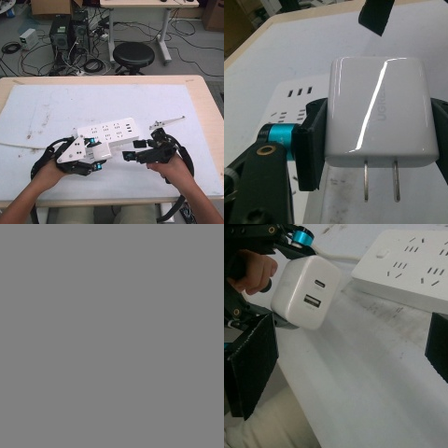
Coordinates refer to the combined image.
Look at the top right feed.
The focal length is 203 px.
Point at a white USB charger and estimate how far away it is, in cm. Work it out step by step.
Position in the image: (380, 112)
Endpoints: (326, 127), (434, 130)
Apparent size = sqrt((434 - 326)^2 + (130 - 127)^2) = 108 px
Actual size ≈ 4.2 cm
Depth = focal length * actual size / apparent size = 203 * 4.2 / 108 = 7.9 cm
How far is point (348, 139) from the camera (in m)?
0.075
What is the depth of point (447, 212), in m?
0.157
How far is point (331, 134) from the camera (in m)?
0.078
